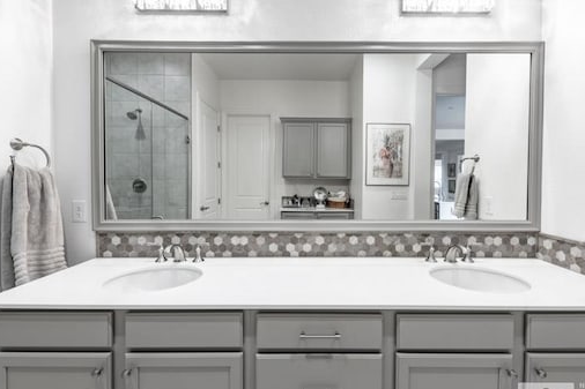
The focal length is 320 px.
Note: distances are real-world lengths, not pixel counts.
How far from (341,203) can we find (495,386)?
930 millimetres

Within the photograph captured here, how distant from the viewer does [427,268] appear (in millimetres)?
1511

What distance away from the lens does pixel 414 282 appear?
1325mm

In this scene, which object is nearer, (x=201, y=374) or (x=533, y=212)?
(x=201, y=374)

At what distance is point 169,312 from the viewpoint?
3.79 ft

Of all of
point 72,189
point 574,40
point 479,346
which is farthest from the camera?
point 72,189

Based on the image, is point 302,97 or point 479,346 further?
point 302,97

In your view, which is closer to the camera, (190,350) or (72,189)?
(190,350)

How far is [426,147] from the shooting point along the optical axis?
158cm

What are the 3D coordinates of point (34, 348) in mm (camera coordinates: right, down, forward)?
(-884, 526, 1183)

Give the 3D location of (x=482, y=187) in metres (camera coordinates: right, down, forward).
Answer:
(0.97, -0.04, 1.60)

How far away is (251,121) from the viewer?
1.60m

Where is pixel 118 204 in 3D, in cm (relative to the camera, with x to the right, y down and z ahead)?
(-89, 5, 171)

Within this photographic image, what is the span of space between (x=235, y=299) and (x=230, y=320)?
7 centimetres

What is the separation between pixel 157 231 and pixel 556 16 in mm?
2207

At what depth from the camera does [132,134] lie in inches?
66.9

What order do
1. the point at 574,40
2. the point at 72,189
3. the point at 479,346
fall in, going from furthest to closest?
the point at 72,189 → the point at 574,40 → the point at 479,346

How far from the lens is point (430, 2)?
4.99 feet

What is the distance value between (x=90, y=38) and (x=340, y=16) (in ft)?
4.12

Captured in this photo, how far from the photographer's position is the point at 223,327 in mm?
1147

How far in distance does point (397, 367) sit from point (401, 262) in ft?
1.85

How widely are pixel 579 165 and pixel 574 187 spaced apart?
10 cm

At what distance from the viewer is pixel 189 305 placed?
3.72ft
